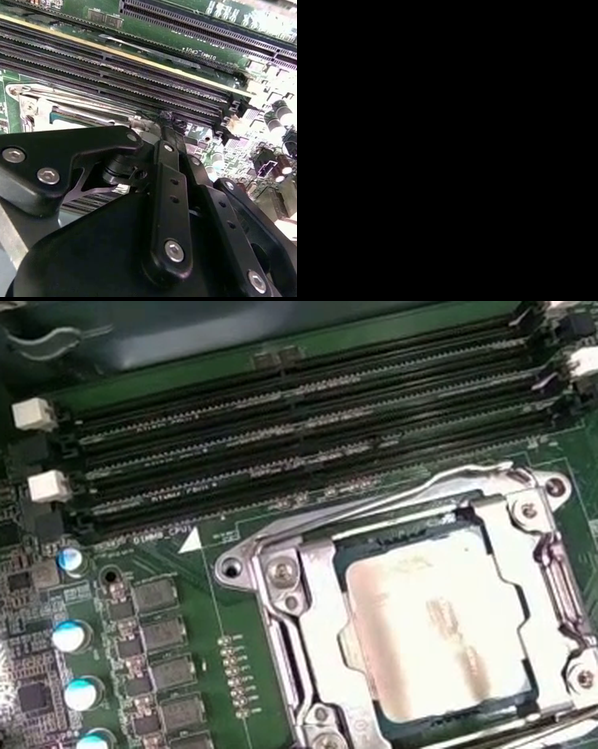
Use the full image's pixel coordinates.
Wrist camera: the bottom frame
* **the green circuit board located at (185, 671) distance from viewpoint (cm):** 15.7
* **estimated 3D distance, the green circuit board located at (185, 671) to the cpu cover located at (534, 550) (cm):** 9.8
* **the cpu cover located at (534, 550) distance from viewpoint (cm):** 17.5
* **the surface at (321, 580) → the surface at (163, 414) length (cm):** 6.4
